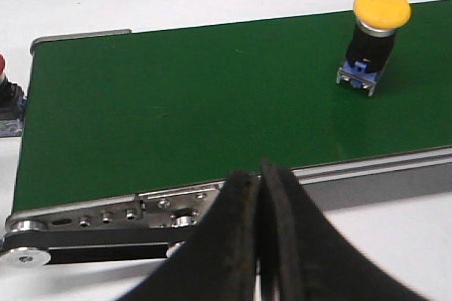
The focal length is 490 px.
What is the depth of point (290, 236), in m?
0.084
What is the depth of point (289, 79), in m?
0.378
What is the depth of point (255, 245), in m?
0.097
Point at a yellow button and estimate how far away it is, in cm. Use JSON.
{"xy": [380, 8], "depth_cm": 31.4}
